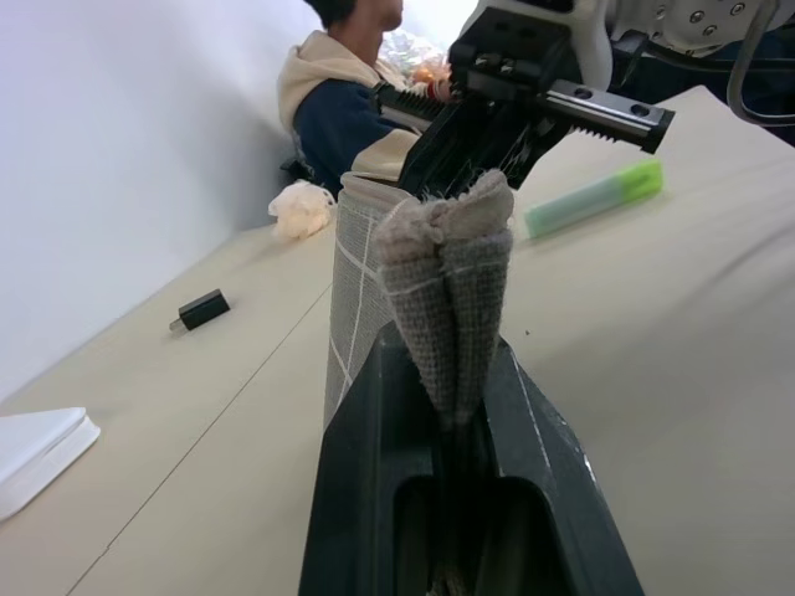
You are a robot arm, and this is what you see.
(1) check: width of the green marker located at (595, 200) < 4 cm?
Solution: Yep
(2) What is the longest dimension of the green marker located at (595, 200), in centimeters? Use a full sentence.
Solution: The true length of the green marker located at (595, 200), not its pixel size, is 11.1 cm.
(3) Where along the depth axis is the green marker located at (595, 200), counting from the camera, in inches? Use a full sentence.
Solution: Relative to the camera, the green marker located at (595, 200) sits at a depth of 15.1 in.
